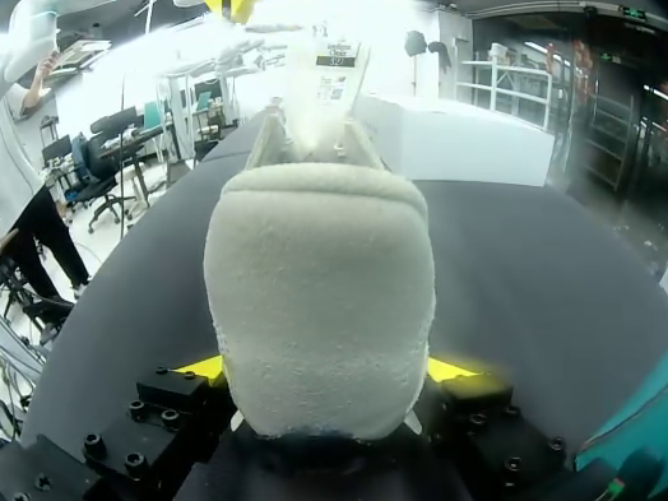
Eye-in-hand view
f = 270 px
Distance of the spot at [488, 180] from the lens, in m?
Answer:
0.361 m
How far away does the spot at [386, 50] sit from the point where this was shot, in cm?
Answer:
350.3 cm
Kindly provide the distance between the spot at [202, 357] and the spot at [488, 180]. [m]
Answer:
0.428 m
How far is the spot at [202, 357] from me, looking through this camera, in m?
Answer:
0.142 m
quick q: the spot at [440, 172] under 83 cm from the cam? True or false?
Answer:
true
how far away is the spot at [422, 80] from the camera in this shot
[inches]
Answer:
151.0 in
